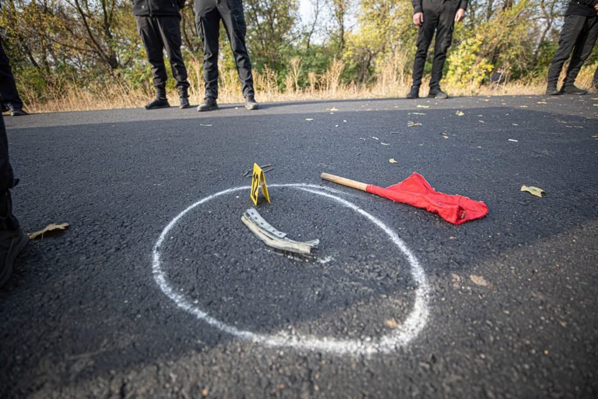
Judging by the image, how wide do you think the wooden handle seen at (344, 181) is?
2.3 cm wide.
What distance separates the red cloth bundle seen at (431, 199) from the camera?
I'd estimate 91.5 cm.
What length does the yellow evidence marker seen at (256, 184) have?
Probably 12.7 cm.
